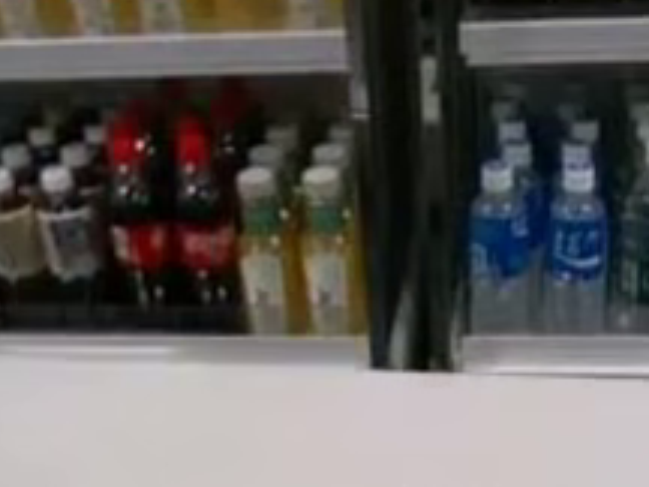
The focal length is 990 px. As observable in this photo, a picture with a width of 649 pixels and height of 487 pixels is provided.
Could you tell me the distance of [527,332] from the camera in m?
1.046

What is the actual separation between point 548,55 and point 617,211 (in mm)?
195

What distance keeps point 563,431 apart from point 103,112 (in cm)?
110.0

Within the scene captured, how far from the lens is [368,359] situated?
105.4 cm

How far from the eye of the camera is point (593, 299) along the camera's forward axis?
102.7 centimetres

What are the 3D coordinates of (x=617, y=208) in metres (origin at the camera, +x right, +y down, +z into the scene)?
(0.309, -0.035, 1.023)

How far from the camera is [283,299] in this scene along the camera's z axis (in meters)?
1.097

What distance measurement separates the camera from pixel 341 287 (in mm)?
1080

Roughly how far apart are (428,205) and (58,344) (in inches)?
17.63

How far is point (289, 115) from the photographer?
1.225 metres

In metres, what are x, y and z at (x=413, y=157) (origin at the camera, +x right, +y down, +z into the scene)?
(0.086, -0.078, 0.941)

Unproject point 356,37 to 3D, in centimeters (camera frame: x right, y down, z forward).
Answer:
(3.1, -17.9, 90.0)

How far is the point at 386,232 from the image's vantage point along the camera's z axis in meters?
0.962

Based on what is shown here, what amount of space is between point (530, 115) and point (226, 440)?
3.185ft

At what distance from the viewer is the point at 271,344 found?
1086 mm

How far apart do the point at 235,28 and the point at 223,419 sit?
0.781 m

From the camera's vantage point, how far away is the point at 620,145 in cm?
109.0
